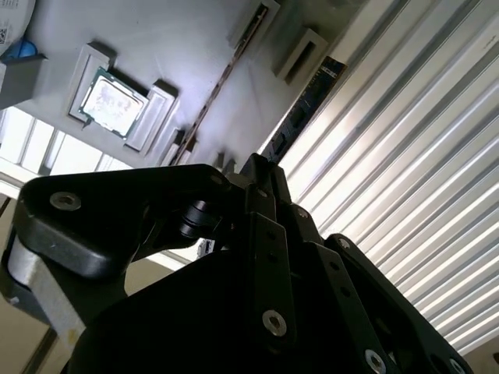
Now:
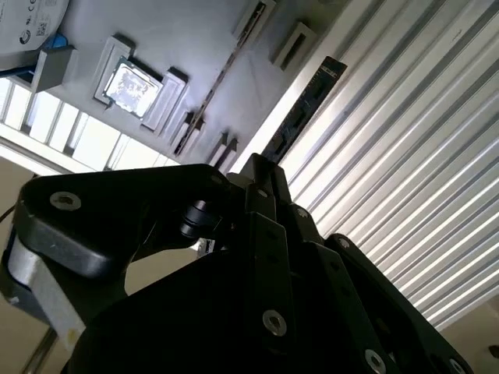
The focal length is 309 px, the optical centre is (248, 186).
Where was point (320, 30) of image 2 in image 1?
[332, 38]
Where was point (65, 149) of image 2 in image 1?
[41, 169]
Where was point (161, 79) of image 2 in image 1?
[146, 94]
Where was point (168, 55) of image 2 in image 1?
[155, 66]
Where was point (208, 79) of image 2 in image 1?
[201, 93]
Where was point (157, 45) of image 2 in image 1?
[142, 54]
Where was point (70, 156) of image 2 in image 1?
hidden
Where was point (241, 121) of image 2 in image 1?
[239, 139]
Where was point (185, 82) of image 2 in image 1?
[175, 97]
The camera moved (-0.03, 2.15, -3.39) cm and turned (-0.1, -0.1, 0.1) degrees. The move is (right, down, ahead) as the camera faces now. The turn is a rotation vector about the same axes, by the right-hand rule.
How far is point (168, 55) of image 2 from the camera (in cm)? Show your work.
Match in image 1: (155, 66)
Lens distortion: small
Corrected for the turn = (155, 66) rotated by (0.1, 0.1, -0.1) degrees = (155, 66)
Disparity in x = 155 - 168 = -13 px
Pixels from centre = 155 - 248 = -93 px
Depth = (focal length * move right - pixels from centre * move ahead) / disparity = (309 * (-0.03) - (-93) * (-3.39)) / (-13) = (-9.27 - 315.27) / (-13) = -324.54 / (-13) = 25.0 cm
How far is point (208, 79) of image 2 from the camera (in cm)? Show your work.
Match in image 1: (201, 93)
Lens distortion: small
Corrected for the turn = (201, 93) rotated by (0.1, 0.1, -0.1) degrees = (201, 93)
Disparity in y = 93 - 79 = 14 px
Pixels from centre = 93 - 186 = -93 px
Depth = (focal length * move down - pixels from centre * move ahead) / disparity = (309 * 2.15 - (-93) * (-3.39)) / 14 = (664.35 - 315.27) / 14 = 349.08 / 14 = 24.9 cm
